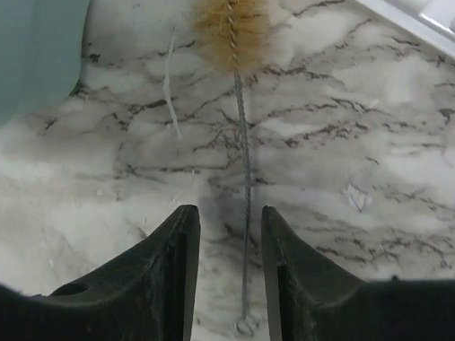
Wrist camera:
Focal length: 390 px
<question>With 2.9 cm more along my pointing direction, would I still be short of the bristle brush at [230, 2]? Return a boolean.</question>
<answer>True</answer>
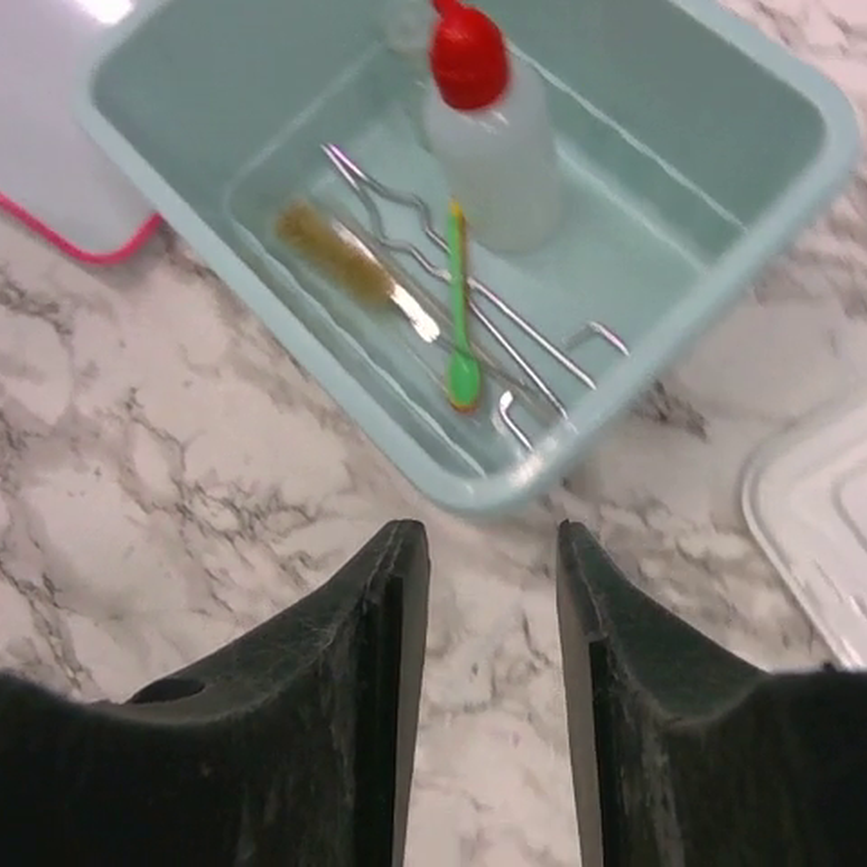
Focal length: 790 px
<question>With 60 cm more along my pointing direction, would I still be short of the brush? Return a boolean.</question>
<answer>False</answer>
